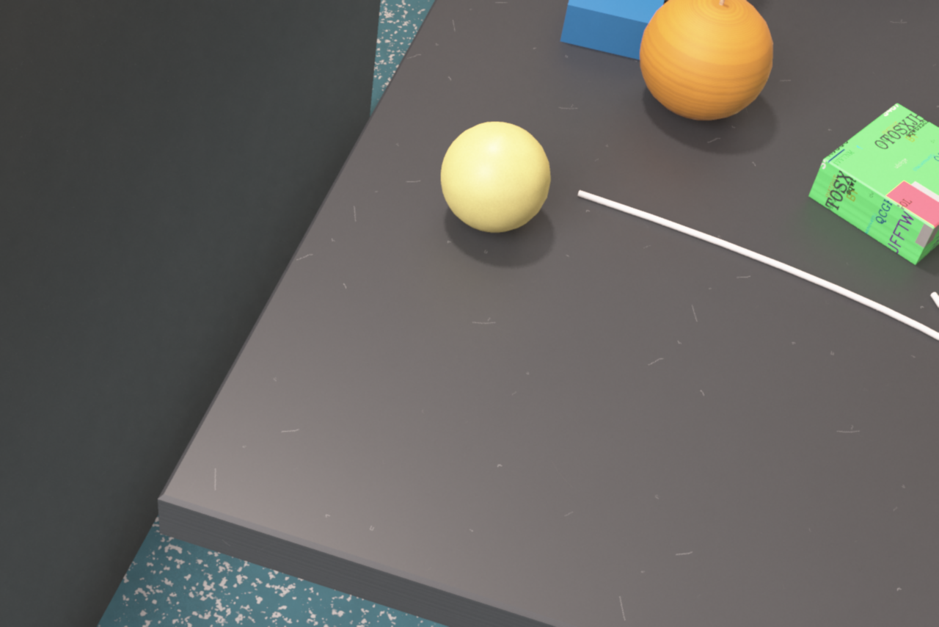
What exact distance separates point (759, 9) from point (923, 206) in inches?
8.71

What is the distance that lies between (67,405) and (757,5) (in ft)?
1.97

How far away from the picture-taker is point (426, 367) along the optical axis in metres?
0.67

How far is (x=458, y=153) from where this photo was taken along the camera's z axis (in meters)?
0.71

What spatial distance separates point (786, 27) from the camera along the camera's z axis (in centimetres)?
90.5

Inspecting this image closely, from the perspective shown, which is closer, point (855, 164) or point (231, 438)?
point (231, 438)

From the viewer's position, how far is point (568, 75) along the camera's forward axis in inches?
33.08

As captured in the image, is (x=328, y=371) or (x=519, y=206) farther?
(x=519, y=206)

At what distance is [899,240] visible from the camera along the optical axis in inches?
29.99

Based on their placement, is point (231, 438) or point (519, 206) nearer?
point (231, 438)

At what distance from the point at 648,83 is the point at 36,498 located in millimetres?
592

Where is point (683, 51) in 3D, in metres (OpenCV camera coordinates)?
(0.119, -0.146, 0.779)

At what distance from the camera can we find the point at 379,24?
6.754 feet

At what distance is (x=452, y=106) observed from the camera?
2.647ft

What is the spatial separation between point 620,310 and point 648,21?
0.721 ft

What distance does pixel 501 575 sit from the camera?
595 millimetres

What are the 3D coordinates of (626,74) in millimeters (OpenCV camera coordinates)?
(95, -144, 848)
